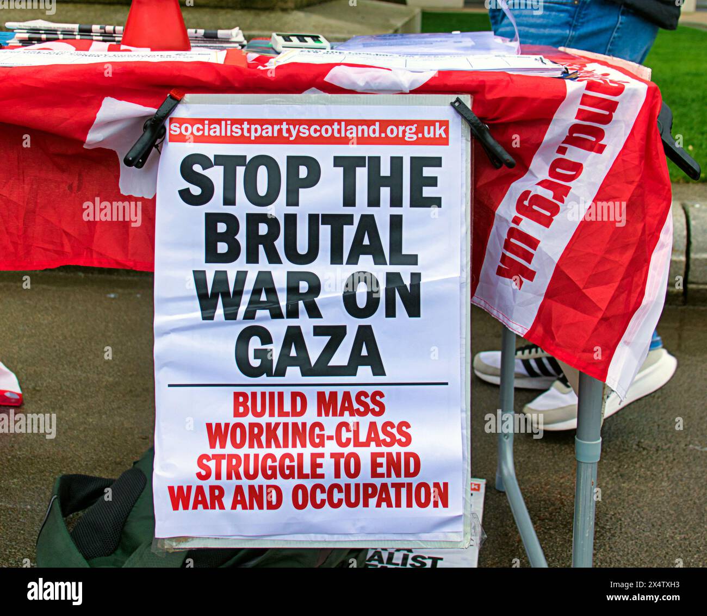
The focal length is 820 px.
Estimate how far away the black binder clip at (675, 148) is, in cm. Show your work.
Opposite edges: (661, 104), (699, 179)
Real size ≈ 15.9 cm
Size in pixels = √((699 - 661)² + (179 - 104)²) = 84 px
Depth = focal length × real size / size in pixels = 820 × 15.9 / 84 = 155.2 cm
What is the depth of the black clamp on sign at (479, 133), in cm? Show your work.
Opposite edges: (454, 99), (510, 168)
Real size ≈ 15.8 cm
Size in pixels = √((510 - 454)² + (168 - 99)²) = 89 px
Depth = focal length × real size / size in pixels = 820 × 15.8 / 89 = 145.6 cm
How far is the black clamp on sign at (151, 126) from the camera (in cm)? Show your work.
Opposite edges: (178, 92), (133, 167)
Real size ≈ 15.5 cm
Size in pixels = √((178 - 133)² + (167 - 92)²) = 87 px
Depth = focal length × real size / size in pixels = 820 × 15.5 / 87 = 146.1 cm
